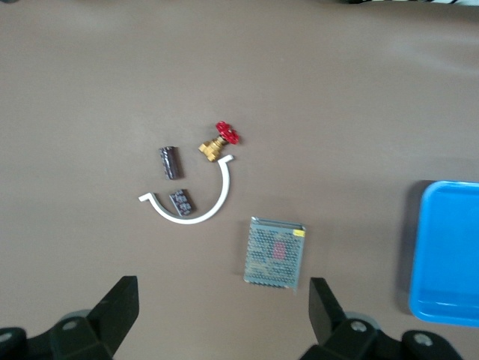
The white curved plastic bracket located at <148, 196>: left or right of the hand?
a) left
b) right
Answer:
a)
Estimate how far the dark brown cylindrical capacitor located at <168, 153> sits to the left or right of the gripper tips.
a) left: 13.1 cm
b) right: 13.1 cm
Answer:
a)
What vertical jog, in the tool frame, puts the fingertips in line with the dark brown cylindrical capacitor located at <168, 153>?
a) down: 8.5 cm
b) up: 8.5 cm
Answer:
b)
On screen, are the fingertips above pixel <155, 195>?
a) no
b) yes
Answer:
a)
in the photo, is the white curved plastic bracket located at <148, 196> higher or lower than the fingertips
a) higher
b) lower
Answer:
a)
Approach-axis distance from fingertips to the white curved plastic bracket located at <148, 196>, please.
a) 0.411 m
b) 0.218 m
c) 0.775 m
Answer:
a)
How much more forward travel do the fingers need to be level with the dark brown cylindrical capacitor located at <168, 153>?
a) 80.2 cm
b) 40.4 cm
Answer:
b)
